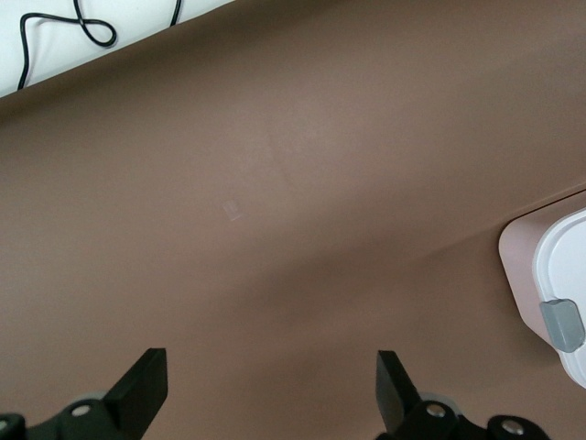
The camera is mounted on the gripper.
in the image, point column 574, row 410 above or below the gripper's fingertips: below
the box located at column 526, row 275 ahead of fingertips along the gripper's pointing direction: 29.1 cm
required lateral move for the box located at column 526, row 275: right
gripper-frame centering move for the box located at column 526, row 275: right by 30.8 cm and down by 3.0 cm
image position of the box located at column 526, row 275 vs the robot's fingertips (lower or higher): higher
